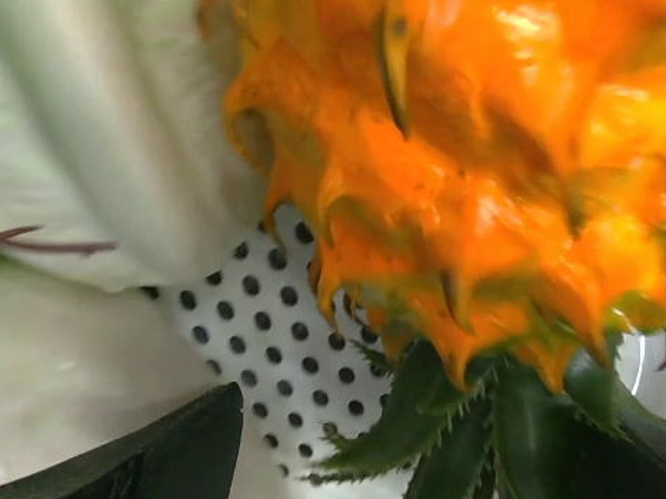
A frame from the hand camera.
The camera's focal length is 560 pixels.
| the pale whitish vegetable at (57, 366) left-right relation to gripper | left |
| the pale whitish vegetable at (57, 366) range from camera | 12.9 centimeters |
